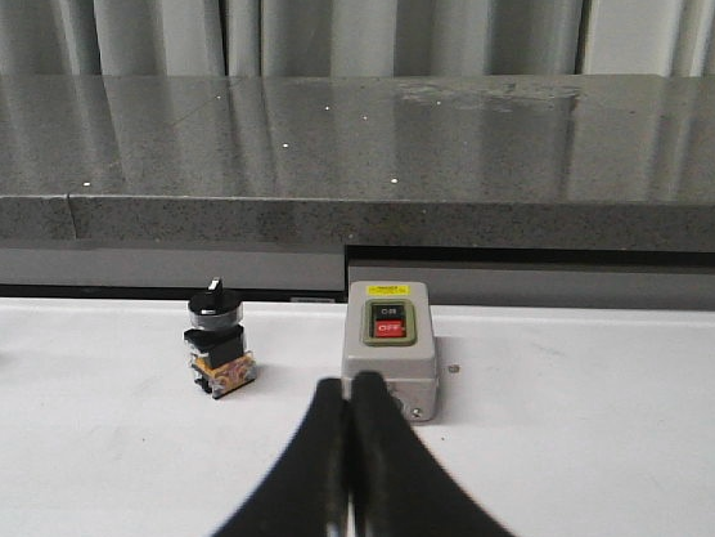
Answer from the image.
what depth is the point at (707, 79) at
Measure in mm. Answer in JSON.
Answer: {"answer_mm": 974}
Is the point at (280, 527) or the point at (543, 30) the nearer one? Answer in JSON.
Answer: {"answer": "point at (280, 527)"}
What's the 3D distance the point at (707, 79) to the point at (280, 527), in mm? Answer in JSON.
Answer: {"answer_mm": 1100}
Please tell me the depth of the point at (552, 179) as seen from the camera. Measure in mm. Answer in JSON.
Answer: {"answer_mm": 534}
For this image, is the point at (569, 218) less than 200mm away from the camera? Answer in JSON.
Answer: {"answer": false}
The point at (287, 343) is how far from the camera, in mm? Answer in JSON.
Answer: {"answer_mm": 487}
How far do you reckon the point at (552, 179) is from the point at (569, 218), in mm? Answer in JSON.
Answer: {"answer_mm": 59}
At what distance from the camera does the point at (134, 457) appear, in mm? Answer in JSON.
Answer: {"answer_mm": 377}
